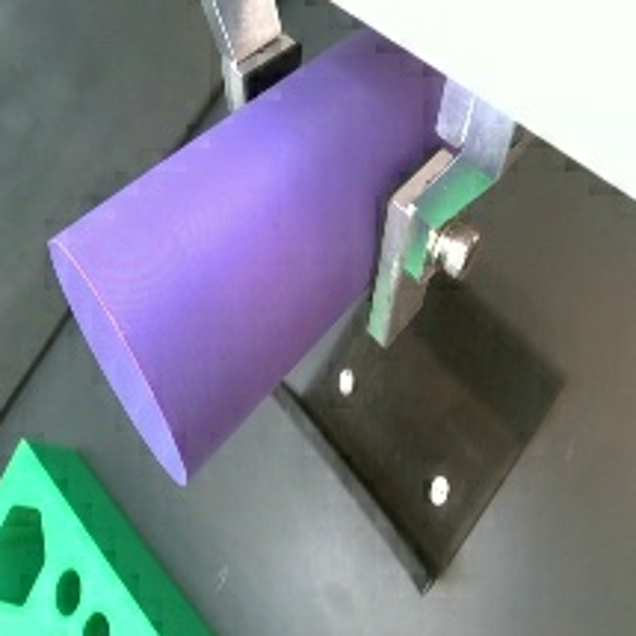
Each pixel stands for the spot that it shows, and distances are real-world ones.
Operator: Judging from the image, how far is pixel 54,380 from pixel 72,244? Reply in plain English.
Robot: Straight-line distance, pixel 54,380 to pixel 72,244: 35.2cm.
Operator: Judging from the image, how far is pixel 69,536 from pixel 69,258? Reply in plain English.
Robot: Straight-line distance, pixel 69,536 to pixel 69,258: 25.5cm.
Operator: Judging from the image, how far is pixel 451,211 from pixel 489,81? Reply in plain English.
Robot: Straight-line distance, pixel 451,211 to pixel 489,81: 4.2cm.
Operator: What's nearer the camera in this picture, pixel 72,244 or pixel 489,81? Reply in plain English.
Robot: Comparing pixel 72,244 with pixel 489,81, the nearer to the camera is pixel 489,81.
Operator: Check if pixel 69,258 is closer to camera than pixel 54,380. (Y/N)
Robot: Y
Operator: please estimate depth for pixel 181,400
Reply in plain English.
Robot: The depth of pixel 181,400 is 9.5cm.
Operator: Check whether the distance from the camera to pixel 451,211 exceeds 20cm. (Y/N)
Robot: N
